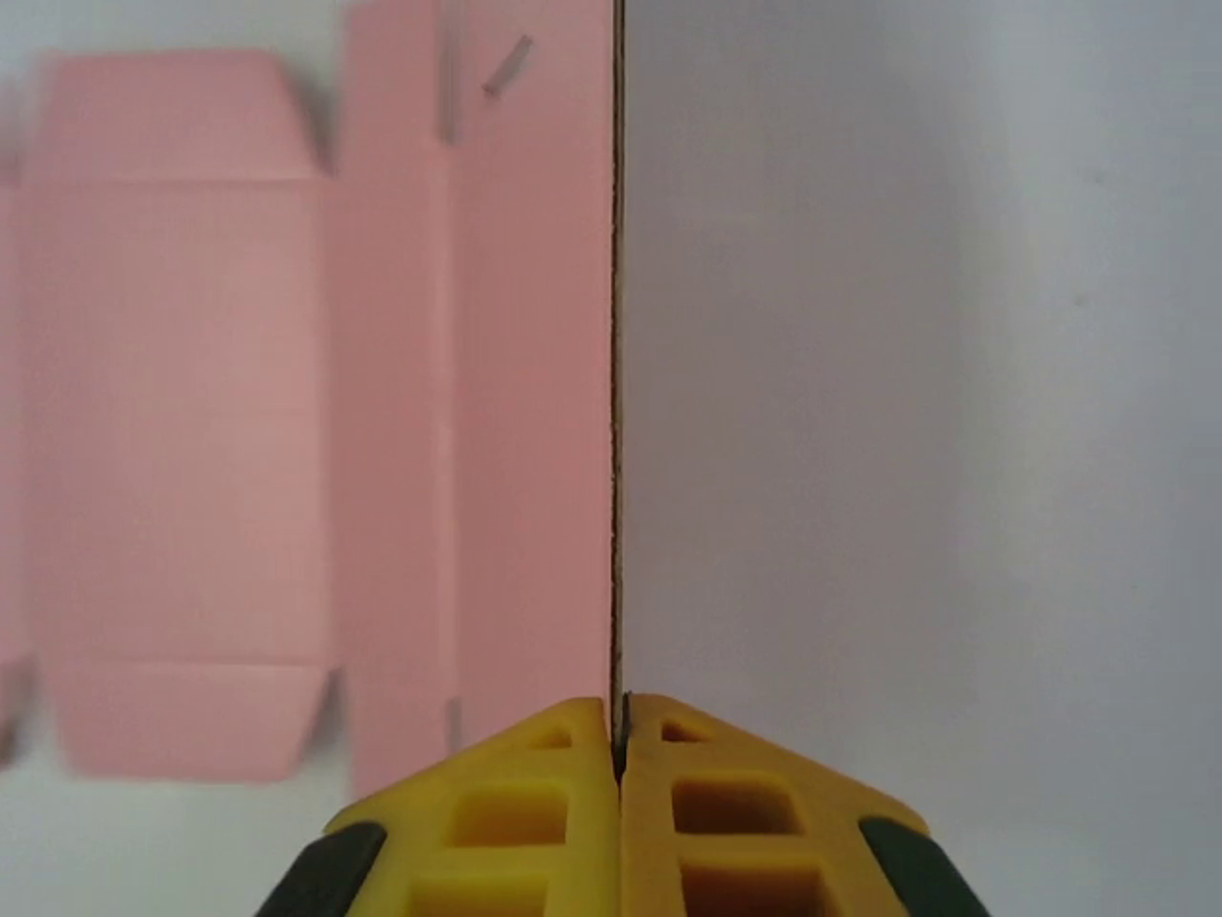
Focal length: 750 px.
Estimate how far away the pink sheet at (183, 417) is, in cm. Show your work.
Physical size ≈ 7.5 cm
Opposite edges: (28, 421), (323, 415)
Apparent size = √((323 − 28)² + (421 − 415)²) = 295 px
Distance from the camera = focal length × physical size ÷ apparent size = 750 × 7.5 ÷ 295 = 19.1 cm
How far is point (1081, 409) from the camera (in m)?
0.24
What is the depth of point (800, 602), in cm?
24.0
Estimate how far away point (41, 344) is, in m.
0.19
